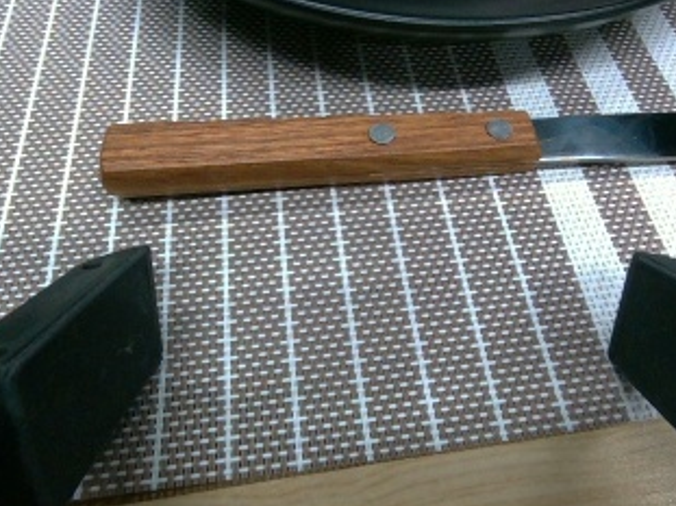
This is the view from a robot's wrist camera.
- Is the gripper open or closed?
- The gripper is open, with its two dark fingers wide apart.
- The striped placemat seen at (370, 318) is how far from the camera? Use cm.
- 9.9 centimetres.
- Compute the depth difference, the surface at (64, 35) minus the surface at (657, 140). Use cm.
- 2.2 centimetres.
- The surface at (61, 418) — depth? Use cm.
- 6.1 centimetres.
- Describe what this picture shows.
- A utensil with a wooden handle and a flat metal blade lies on a brown and white striped woven mat, with a dark rounded object behind it, a wooden surface in front and a black gripper finger at each side.
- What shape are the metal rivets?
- Round, like small discs
